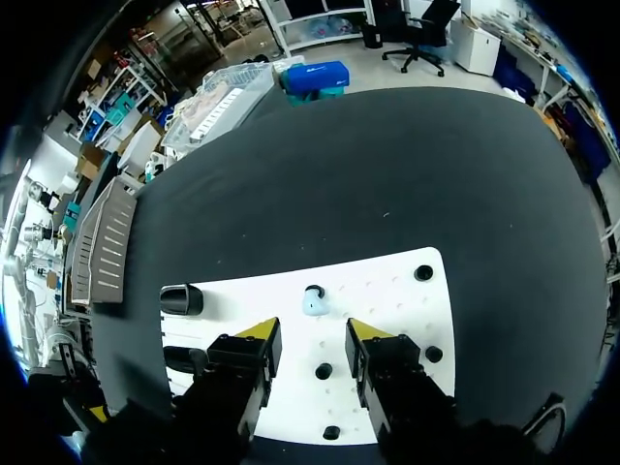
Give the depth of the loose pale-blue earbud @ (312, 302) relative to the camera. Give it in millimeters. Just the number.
118
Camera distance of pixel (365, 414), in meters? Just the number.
0.112
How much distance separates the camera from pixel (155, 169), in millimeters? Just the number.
631
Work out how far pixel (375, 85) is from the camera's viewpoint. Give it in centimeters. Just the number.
129.3
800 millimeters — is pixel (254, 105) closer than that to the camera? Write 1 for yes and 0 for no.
1
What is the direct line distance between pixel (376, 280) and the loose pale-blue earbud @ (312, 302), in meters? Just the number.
0.054
